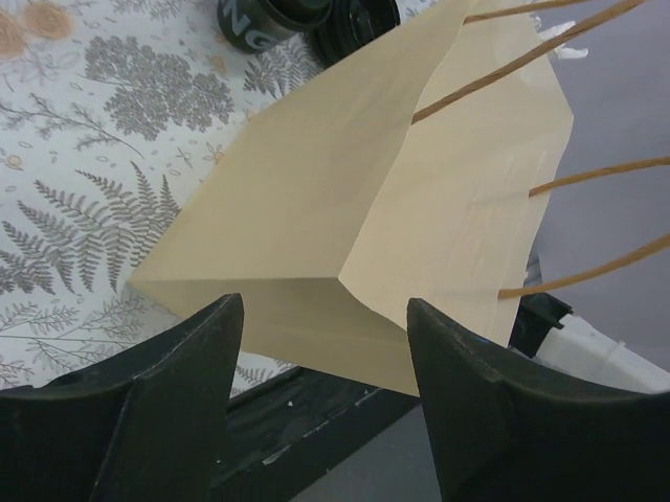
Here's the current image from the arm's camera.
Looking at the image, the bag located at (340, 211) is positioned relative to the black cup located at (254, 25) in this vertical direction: down.
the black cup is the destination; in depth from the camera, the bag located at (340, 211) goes farther
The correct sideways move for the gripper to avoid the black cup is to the right.
